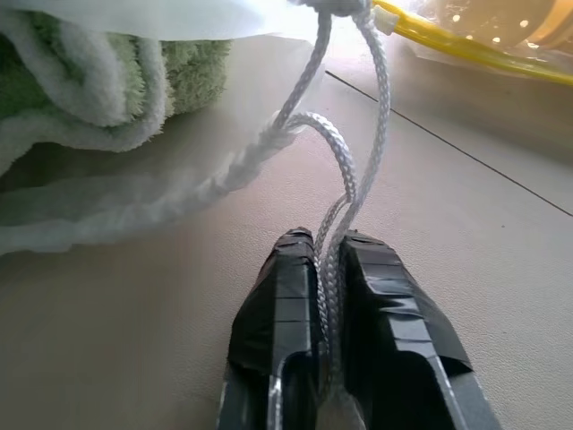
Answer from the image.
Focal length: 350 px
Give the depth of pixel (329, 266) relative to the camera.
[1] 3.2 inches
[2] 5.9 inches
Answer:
1
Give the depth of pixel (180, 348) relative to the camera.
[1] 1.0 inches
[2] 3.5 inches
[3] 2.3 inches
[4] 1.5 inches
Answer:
2
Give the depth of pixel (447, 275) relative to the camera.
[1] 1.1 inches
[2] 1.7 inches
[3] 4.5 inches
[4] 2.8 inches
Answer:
3
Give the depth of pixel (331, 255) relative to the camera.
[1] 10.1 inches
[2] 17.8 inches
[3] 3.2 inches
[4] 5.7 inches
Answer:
3
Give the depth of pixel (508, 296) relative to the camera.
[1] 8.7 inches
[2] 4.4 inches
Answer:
2
